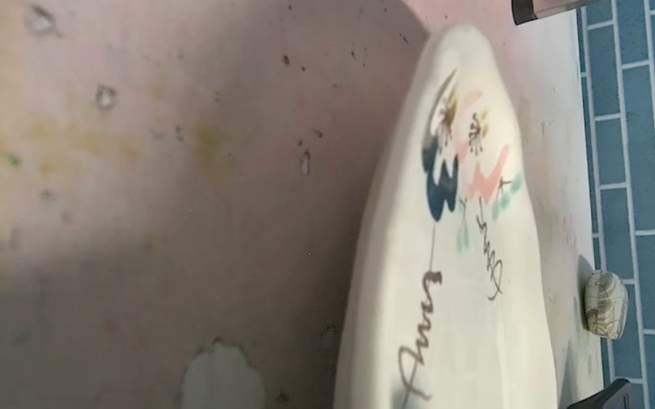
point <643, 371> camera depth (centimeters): 61.9
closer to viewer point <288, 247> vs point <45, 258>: point <45, 258>
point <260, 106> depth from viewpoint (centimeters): 9.8
